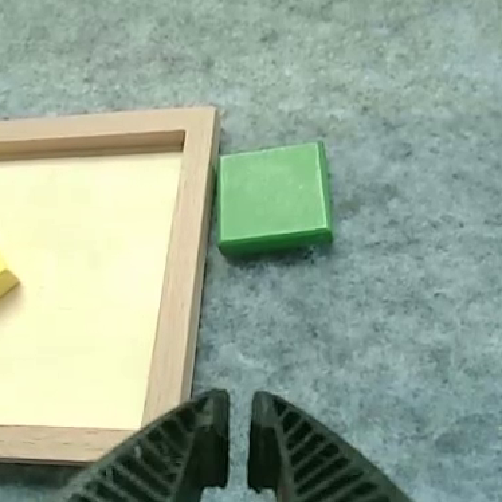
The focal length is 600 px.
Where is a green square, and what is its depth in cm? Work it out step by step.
Position in the image: (273, 191)
Edge pixels: (219, 206), (328, 192)
Apparent span = √((328 - 219)² + (206 - 192)²) = 110 px
Actual span ≈ 3.4 cm
Depth = focal length · actual span / apparent span = 600 · 3.4 / 110 = 18.5 cm
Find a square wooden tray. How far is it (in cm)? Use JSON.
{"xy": [94, 204], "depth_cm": 20.7}
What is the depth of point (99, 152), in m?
0.215
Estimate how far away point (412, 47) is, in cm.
21.5
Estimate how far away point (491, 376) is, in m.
0.161
